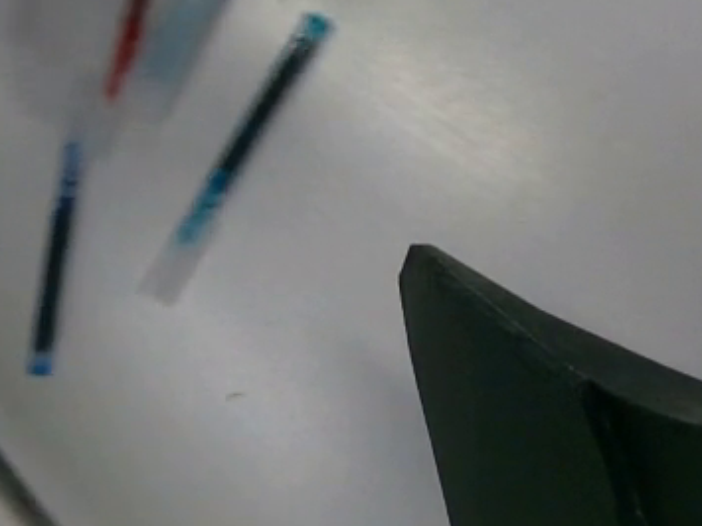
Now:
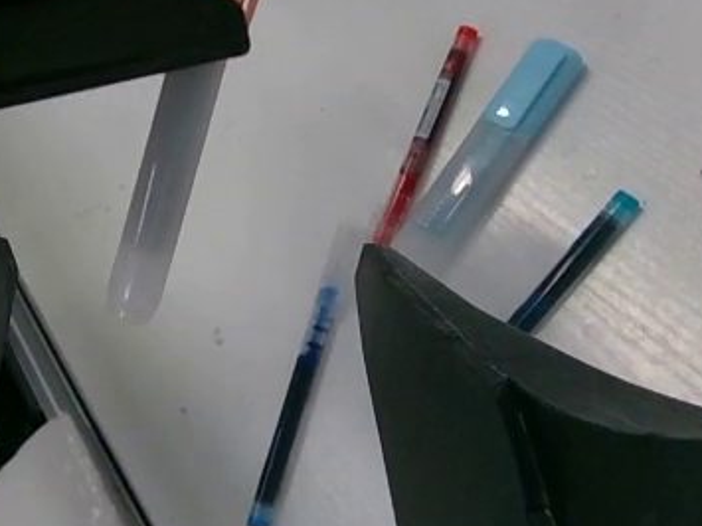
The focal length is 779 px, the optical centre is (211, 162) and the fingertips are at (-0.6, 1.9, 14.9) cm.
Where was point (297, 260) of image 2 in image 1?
[41, 118]
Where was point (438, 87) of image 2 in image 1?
out of view
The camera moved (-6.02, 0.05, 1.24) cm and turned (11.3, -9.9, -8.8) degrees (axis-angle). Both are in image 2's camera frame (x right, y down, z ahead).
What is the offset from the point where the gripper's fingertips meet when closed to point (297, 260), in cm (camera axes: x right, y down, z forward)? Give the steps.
Match in image 1: (41, 118)
Lens distortion: small
With the camera's turn undone = (41, 118) rotated by (-11.3, 9.9, 8.8) degrees = (174, 257)
Disparity in x = 174 - 297 = -123 px
Pixels from centre = 174 - 211 = -37 px
Depth = (focal length × move right - pixels from centre × move ahead) / disparity = (779 × (-6.02) - (-37) × 1.24) / (-123) = (-4689.58 - (-45.88)) / (-123) = -4643.7 / (-123) = 37.8 cm
Right of the camera = (x - centre x) × depth / focal length = (297 - 211) × 37.8 / 779 = 4.2 cm
Down from the camera = (y - centre y) × depth / focal length = (260 - 162) × 37.8 / 779 = 4.8 cm
From the fingertips = (right, down, depth) - fingertips = (4.2, 4.8, 37.8) - (-0.6, 1.9, 14.9) = (4.8, 2.9, 22.9) cm
Would the fingertips close on that exact spot? no
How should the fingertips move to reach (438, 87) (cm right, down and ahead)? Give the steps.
Match in image 1: out of view, so can't triangulate
Estimated depth ≈ 35.9 cm
Right of the camera = (x - centre x) × depth / focal length = (438 - 211) × 35.9 / 779 = 10.5 cm
Down from the camera = (y - centre y) × depth / focal length = (87 - 162) × 35.9 / 779 = -3.5 cm
From the fingertips = (right, down, depth) - fingertips = (10.5, -3.5, 35.9) - (-0.6, 1.9, 14.9) = (11.1, -5.4, 21.0) cm
Would the fingertips close on that exact spot? no
